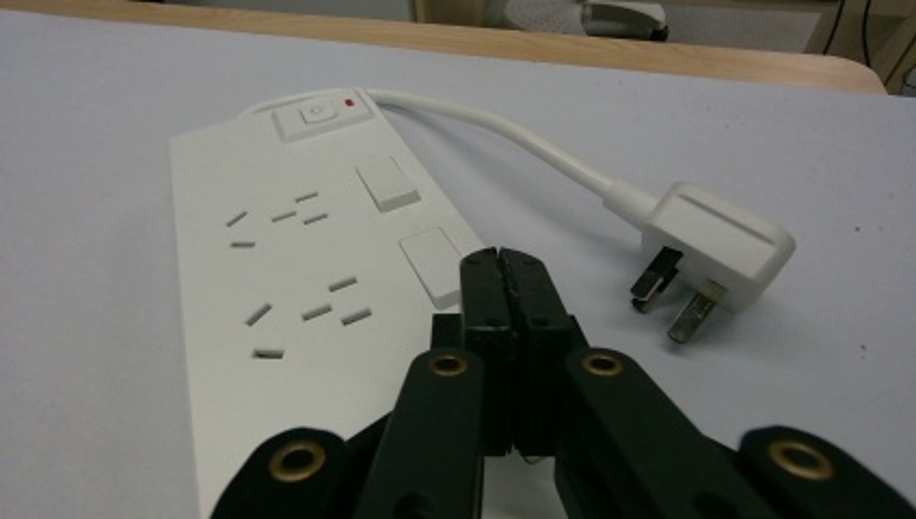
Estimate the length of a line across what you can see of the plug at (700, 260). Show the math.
Real size ≈ 3.6 cm
Opposite edges: (647, 216), (750, 302)
Size in the image = √((750 - 647)² + (302 - 216)²) = 134 px
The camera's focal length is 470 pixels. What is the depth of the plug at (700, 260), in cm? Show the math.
Distance = focal length · real size / size in the image = 470 · 3.6 / 134 = 12.6 cm
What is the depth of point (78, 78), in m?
0.295
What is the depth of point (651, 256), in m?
0.150
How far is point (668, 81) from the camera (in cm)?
24.9
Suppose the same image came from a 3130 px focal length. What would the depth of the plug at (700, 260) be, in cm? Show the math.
Distance = focal length · real size / size in the image = 3130 · 3.6 / 134 = 84.1 cm
